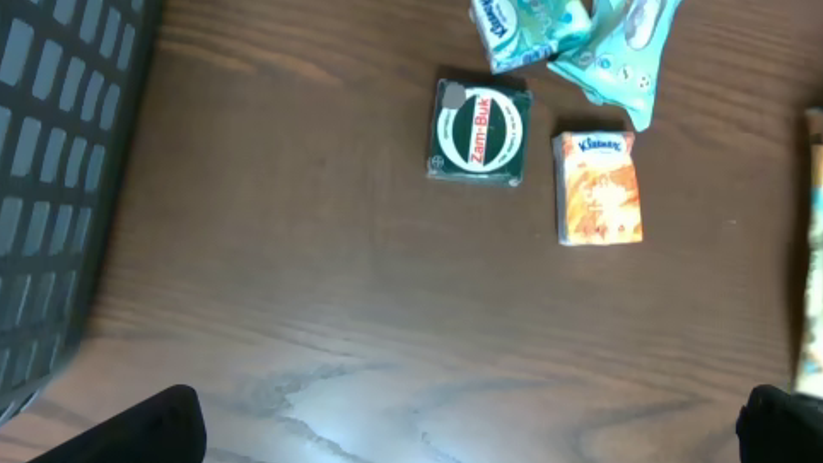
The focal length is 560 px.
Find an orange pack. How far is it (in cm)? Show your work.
Location: (596, 176)
Edge pixels: (594, 132), (601, 242)
Span in the image = √((601 − 594)² + (242 − 132)²) = 110 px
True span ≈ 7.2 cm
Distance from the camera = focal length × true span ÷ span in the image = 560 × 7.2 ÷ 110 = 36.7 cm
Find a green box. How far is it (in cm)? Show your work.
Location: (484, 111)
Edge pixels: (473, 181), (485, 86)
Span in the image = √((485 − 473)² + (181 − 86)²) = 96 px
True span ≈ 6.3 cm
Distance from the camera = focal length × true span ÷ span in the image = 560 × 6.3 ÷ 96 = 36.8 cm
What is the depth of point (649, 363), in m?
0.386
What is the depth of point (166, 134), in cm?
36.6
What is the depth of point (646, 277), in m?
0.390
